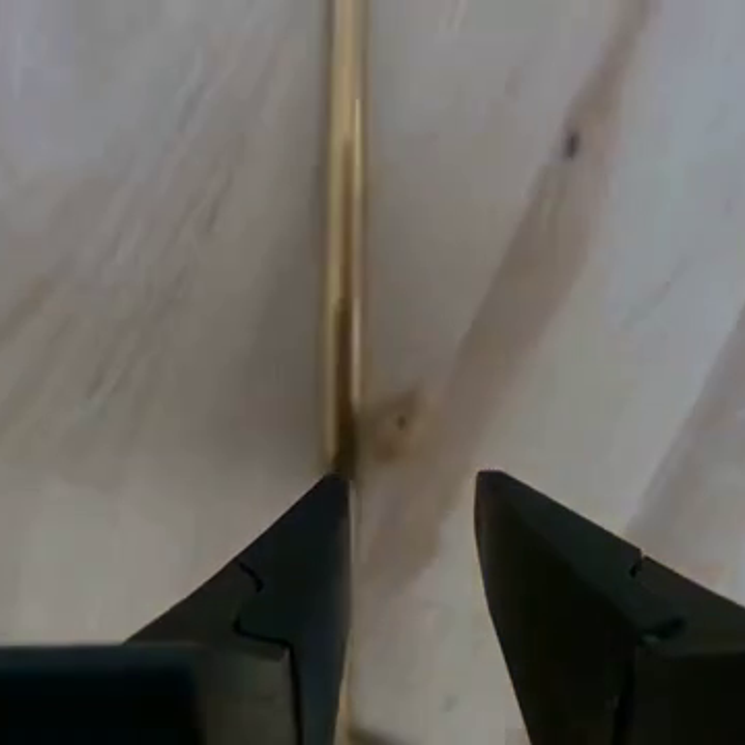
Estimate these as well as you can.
Fingertips: closer than 10 centimetres to the slim brown handle at pixel (340,228)?
yes
